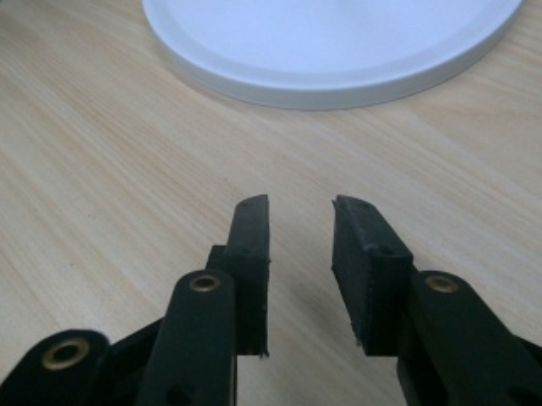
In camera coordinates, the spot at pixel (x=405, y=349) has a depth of 7.2 cm.
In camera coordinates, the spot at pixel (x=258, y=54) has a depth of 17.2 cm.
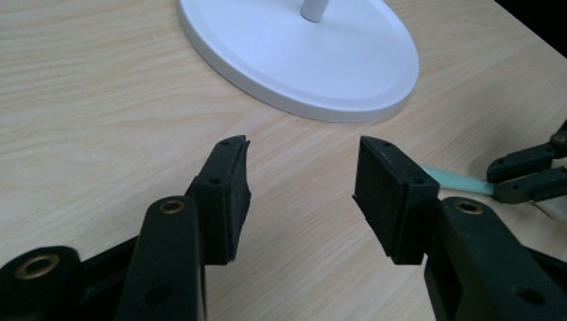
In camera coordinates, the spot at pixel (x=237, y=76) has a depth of 18.5 cm.
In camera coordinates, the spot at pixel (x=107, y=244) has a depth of 12.1 cm.
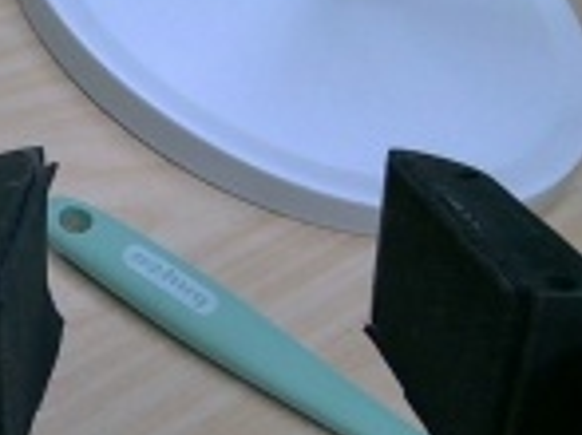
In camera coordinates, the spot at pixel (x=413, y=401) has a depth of 10.4 cm.
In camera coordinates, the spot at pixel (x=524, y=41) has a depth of 31.5 cm.
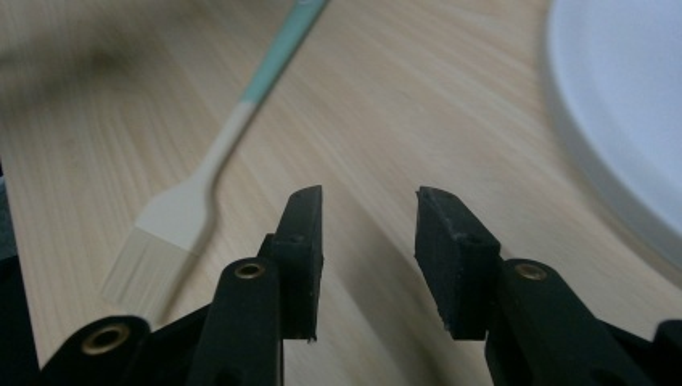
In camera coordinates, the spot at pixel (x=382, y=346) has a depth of 11.1 cm.
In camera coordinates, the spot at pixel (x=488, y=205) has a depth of 12.2 cm.
